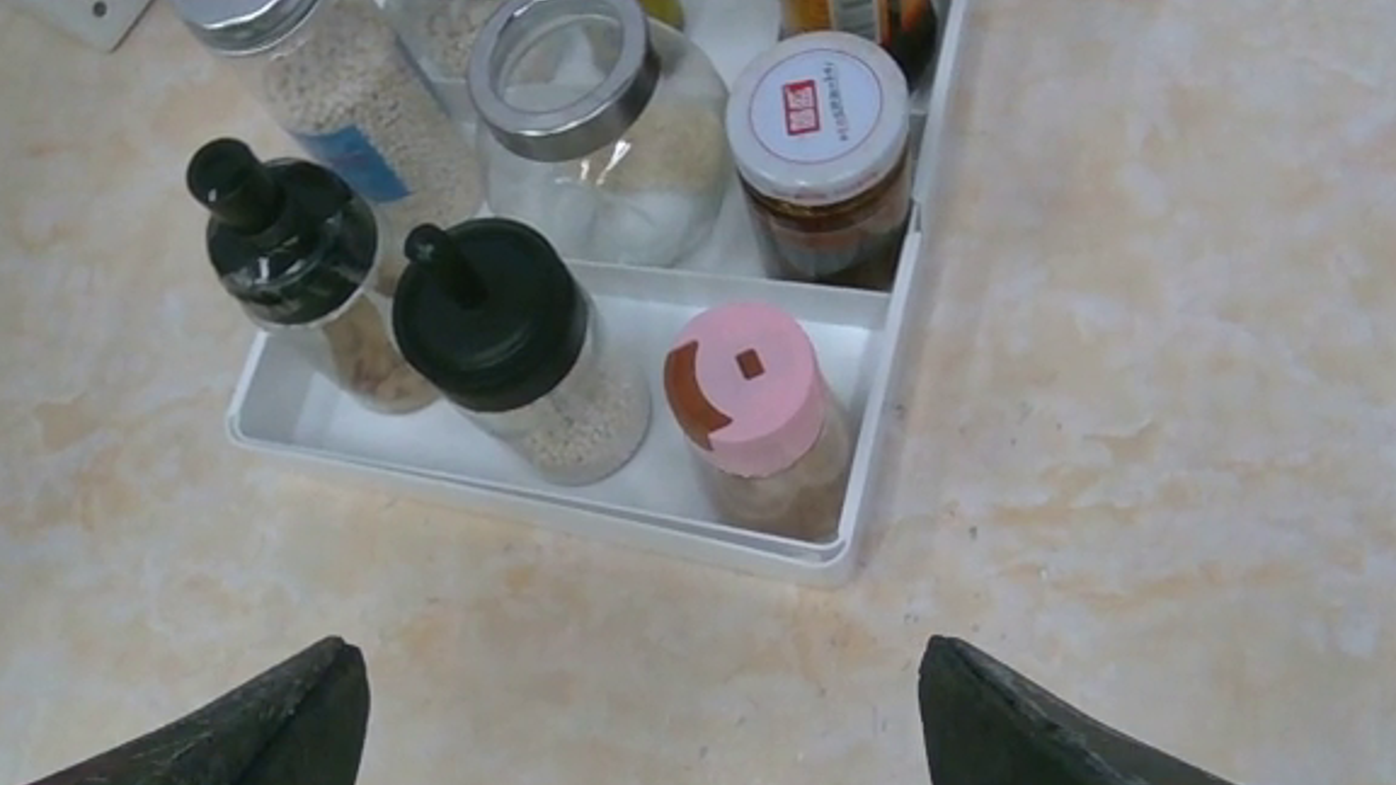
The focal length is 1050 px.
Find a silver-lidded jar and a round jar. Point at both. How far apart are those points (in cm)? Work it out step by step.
Silver-lidded jar: at (279, 10), depth ≈ 35.1 cm
Round jar: at (822, 105), depth ≈ 35.1 cm
Difference in the image plane ≈ 18.6 cm
Depth difference = 35.1 - 35.1 = 0.0 cm
Distance = sqrt(difference in the image plane^2 + depth difference^2) = sqrt(18.6^2 + 0.0^2) = 18.6 cm
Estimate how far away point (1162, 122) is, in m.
0.427
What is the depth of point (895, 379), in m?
0.397
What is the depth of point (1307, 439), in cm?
38.2
